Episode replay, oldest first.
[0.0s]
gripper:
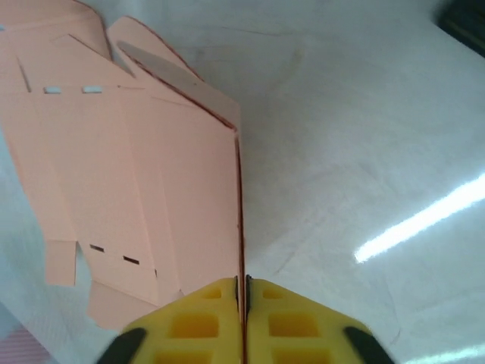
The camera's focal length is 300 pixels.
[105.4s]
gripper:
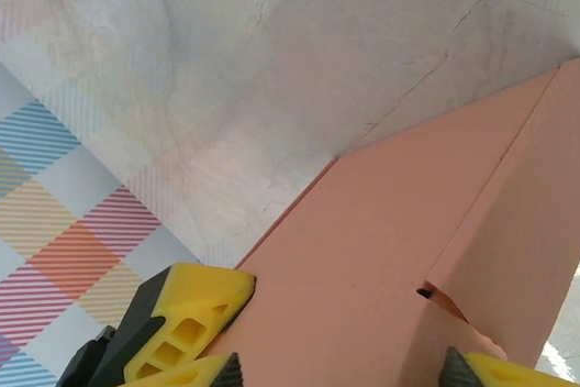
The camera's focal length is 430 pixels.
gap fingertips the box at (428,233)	4.8 centimetres.
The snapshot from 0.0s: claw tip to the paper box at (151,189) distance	13.6 centimetres.
